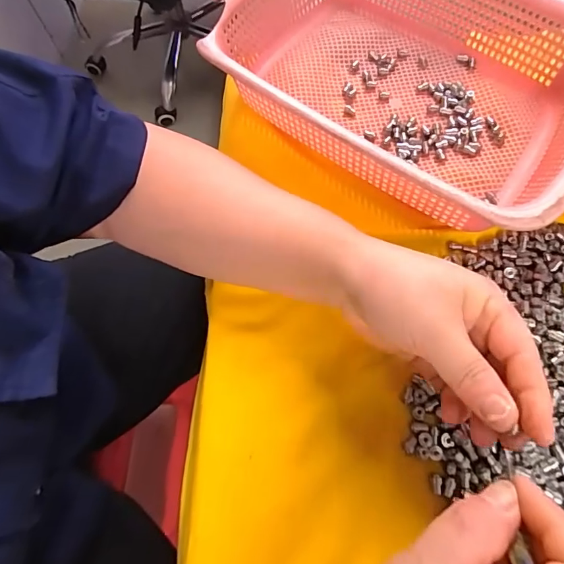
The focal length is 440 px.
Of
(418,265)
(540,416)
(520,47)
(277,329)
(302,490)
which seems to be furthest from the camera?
(520,47)

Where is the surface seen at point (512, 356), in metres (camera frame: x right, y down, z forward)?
(0.111, 0.033, 0.211)

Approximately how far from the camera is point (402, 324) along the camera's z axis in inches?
8.82

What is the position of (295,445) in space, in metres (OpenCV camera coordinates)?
(0.010, 0.094, 0.283)

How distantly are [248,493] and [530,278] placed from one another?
23.1 cm

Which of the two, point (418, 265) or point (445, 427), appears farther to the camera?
point (445, 427)

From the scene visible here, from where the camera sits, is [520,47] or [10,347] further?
[520,47]

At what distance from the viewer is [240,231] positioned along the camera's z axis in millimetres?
269

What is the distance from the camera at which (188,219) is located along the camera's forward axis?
0.277 meters

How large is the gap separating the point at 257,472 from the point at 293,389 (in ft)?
0.162

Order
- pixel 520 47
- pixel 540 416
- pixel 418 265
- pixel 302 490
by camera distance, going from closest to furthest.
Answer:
pixel 540 416 < pixel 418 265 < pixel 302 490 < pixel 520 47

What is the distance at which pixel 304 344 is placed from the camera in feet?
0.983

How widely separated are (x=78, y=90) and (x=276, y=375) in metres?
0.217

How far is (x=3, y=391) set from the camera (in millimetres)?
241

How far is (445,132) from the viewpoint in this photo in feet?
1.133

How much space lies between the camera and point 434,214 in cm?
30.8

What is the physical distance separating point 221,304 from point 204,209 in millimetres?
74

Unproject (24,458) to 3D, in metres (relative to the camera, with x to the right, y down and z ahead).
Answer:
(-0.143, 0.094, 0.275)

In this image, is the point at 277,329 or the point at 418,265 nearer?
the point at 418,265

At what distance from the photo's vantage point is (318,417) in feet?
0.941

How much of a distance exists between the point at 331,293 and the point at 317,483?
0.110 metres

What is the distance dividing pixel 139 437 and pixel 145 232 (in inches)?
30.79

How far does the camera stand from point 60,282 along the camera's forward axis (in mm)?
269
